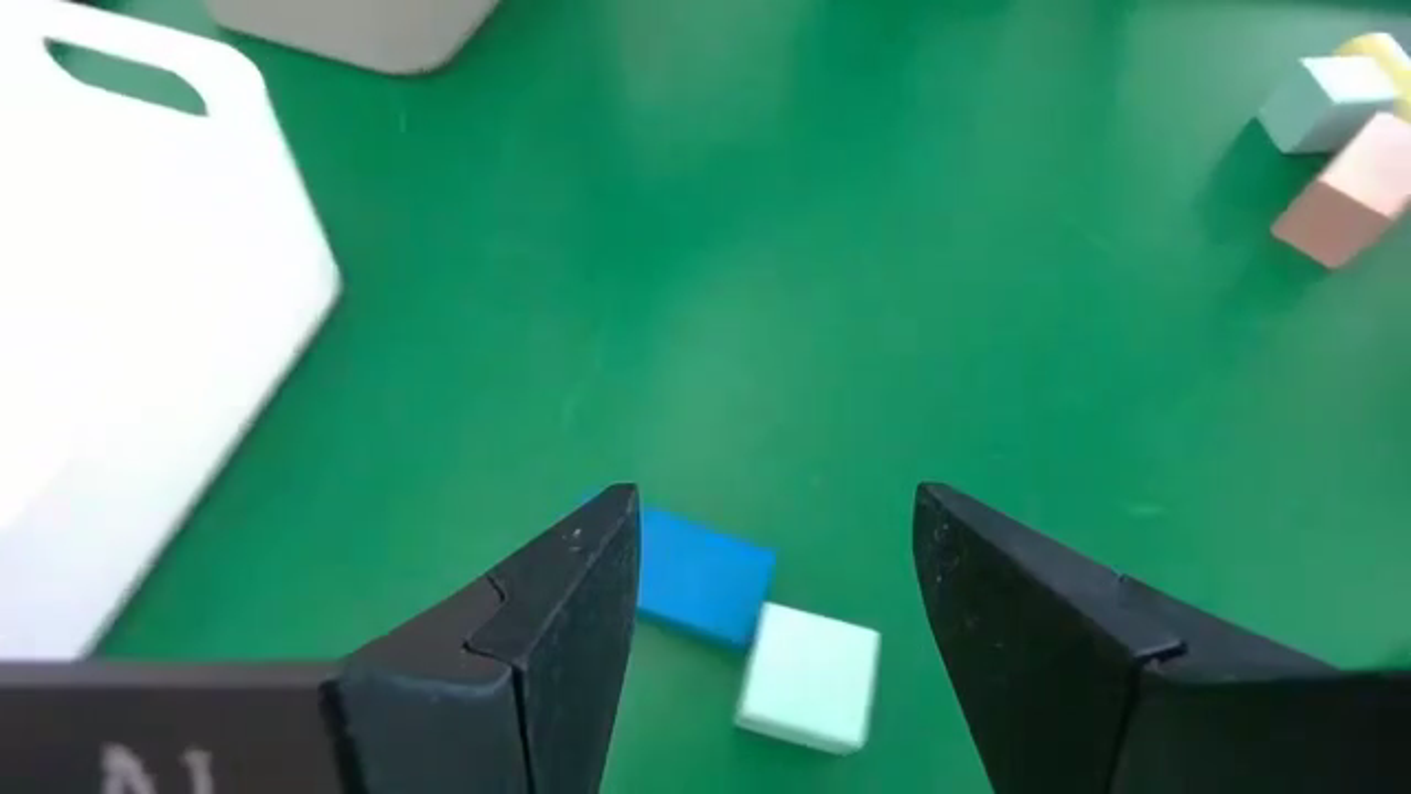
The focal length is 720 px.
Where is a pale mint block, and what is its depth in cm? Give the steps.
Location: (810, 676)
Opposite edges: (748, 664), (872, 696)
Span in pixels = √((872 - 748)² + (696 - 664)²) = 128 px
True span ≈ 3.2 cm
Distance from the camera = focal length × true span / span in pixels = 720 × 3.2 / 128 = 18.0 cm
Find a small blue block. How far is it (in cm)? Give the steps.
Location: (702, 587)
Opposite edges: (678, 628), (713, 532)
Span in pixels = √((713 - 678)² + (628 - 532)²) = 102 px
True span ≈ 2.9 cm
Distance from the camera = focal length × true span / span in pixels = 720 × 2.9 / 102 = 20.5 cm
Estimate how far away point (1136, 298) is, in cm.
28.2
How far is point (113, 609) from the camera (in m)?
0.200
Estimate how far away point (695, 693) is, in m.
0.202
